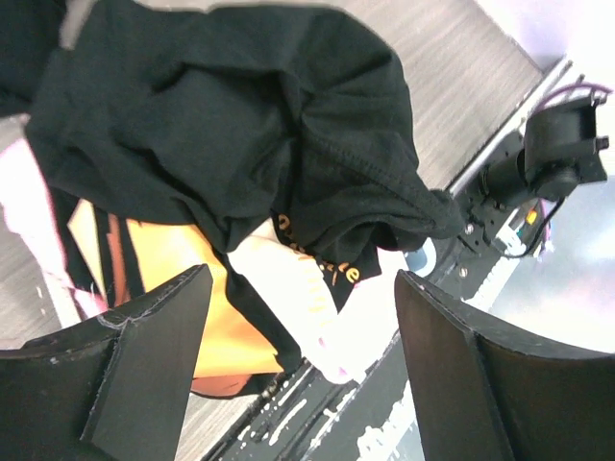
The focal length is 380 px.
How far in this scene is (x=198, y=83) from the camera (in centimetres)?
18.4

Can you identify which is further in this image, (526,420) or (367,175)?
(367,175)

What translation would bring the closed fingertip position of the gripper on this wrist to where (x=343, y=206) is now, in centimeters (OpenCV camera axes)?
(2.1, -3.0, 4.9)

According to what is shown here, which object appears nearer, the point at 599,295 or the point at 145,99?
the point at 145,99

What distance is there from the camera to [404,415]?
386mm

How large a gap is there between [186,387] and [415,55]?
52.8 cm

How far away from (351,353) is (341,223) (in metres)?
0.118

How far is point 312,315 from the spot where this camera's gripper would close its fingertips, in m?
0.072

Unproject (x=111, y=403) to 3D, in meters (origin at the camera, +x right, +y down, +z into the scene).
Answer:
(-0.039, 0.034, 0.074)

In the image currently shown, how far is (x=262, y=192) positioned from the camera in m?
0.210

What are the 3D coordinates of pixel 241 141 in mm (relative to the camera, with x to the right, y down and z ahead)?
(-34, -46, 193)

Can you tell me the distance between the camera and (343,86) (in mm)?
201

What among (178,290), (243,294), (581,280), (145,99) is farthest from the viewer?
(581,280)

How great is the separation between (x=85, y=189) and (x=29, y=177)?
0.190ft

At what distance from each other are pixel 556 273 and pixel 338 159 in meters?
0.447

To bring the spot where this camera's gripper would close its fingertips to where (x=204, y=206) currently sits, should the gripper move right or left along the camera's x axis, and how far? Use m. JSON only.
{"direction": "left", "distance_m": 0.051}

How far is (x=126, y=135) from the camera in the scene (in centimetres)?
18.0

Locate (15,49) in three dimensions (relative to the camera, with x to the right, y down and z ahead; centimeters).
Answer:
(-24.7, -15.5, 31.6)

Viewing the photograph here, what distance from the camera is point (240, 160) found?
0.194m

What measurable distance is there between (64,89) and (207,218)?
0.118 metres

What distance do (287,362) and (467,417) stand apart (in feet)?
0.458

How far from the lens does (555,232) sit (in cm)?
51.9

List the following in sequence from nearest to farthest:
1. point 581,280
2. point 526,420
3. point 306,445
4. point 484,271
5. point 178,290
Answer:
point 526,420
point 178,290
point 306,445
point 484,271
point 581,280

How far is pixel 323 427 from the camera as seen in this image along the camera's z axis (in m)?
0.359

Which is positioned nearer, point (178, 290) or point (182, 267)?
point (178, 290)

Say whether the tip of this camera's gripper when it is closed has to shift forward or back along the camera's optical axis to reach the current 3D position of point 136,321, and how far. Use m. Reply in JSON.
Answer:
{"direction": "back", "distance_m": 0.062}

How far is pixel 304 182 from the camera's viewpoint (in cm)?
21.7
